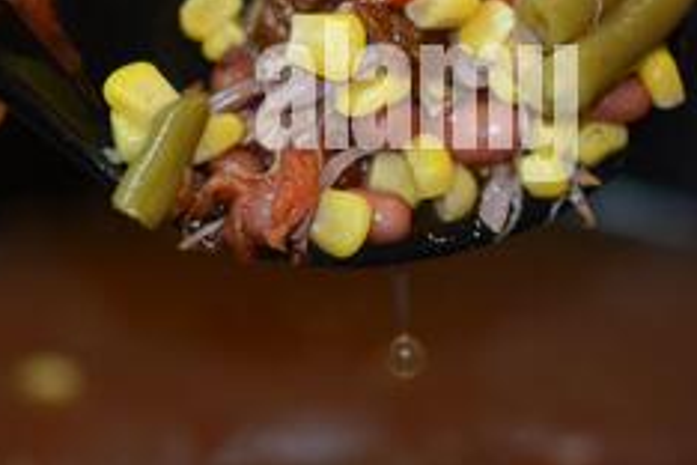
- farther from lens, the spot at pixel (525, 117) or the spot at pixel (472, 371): The spot at pixel (472, 371).
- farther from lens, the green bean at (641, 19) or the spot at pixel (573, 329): The spot at pixel (573, 329).
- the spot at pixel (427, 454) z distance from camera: 57.1 centimetres.
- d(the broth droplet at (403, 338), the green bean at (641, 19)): 7.7 centimetres.
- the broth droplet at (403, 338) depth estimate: 54.3 centimetres.
